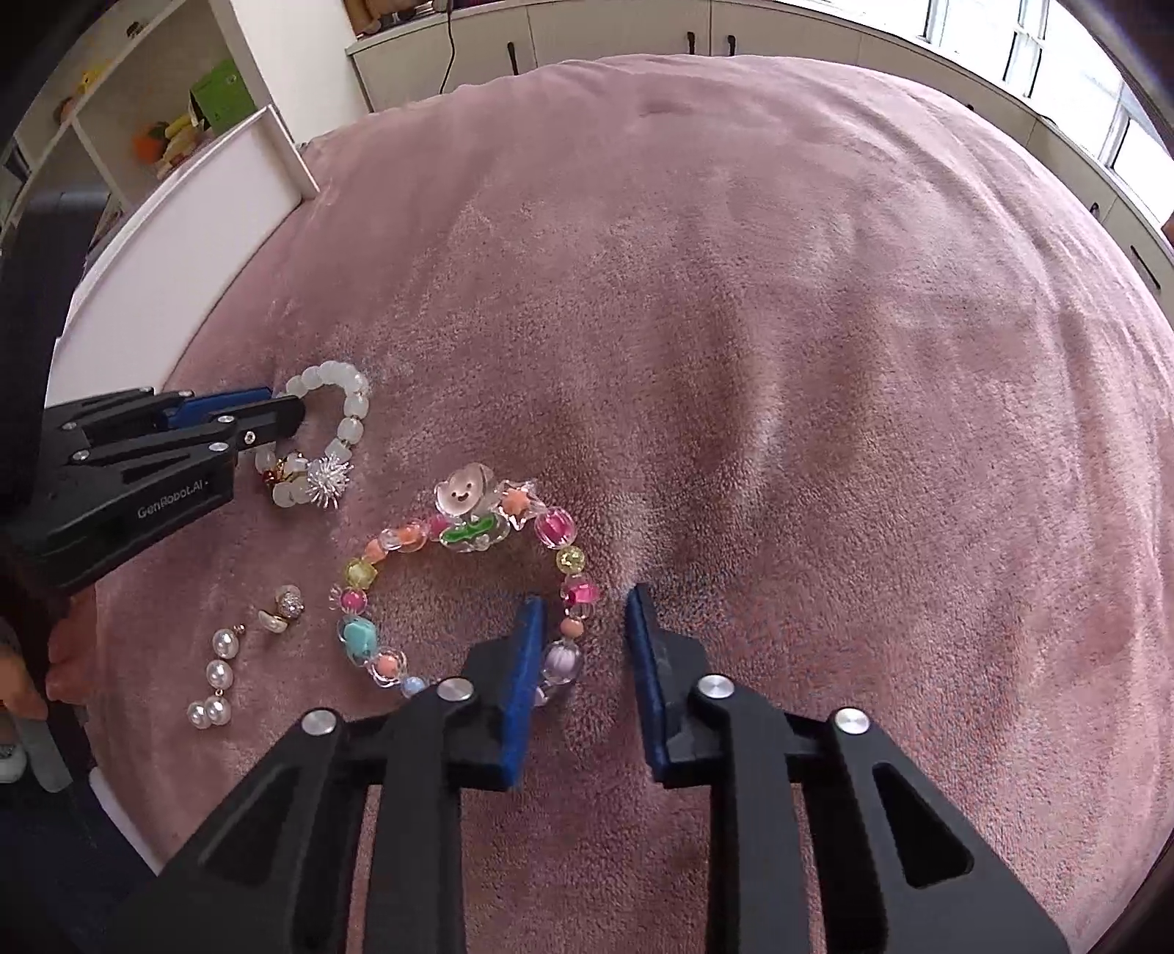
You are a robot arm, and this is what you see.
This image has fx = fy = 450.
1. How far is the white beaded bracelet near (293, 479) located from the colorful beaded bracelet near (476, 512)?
~8.4 centimeters
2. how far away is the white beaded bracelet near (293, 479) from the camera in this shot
~14.7 centimeters
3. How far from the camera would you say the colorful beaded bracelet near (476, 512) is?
~12.8 centimeters
